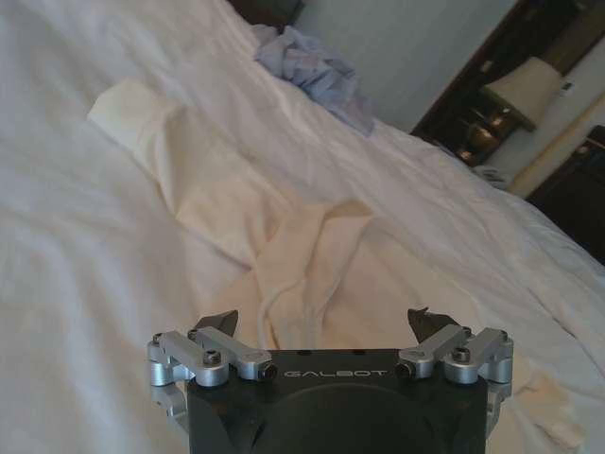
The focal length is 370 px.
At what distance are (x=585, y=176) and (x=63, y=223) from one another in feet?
7.880

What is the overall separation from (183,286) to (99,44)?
1.285 ft

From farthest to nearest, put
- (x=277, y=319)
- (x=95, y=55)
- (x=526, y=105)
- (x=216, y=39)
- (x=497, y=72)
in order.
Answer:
(x=497, y=72) → (x=526, y=105) → (x=216, y=39) → (x=95, y=55) → (x=277, y=319)

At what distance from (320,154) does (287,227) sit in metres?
0.365

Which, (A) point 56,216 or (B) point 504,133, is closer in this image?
(A) point 56,216

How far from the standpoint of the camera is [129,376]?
0.185 metres

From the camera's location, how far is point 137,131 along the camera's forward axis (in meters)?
0.314

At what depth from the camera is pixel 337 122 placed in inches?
37.22

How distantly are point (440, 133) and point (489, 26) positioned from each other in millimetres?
999

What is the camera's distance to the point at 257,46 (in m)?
1.122

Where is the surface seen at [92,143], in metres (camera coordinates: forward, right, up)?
(0.302, -0.173, 0.072)

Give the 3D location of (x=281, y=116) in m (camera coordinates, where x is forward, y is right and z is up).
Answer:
(0.706, -0.043, 0.218)

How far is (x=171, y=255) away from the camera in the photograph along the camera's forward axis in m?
0.266

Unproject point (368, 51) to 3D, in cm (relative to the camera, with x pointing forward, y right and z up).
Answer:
(334.6, 57.8, 162.5)

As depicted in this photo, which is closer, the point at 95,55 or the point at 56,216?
the point at 56,216

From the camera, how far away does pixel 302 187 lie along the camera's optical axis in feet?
1.664

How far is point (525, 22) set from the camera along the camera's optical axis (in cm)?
317.6

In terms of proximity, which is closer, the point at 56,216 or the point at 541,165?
the point at 56,216

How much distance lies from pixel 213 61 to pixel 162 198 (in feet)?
1.523

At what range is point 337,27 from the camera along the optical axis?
10.553ft

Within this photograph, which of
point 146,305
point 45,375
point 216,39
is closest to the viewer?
point 45,375

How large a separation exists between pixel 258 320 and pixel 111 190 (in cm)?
14.7

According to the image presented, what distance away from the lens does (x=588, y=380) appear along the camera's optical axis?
0.577 m
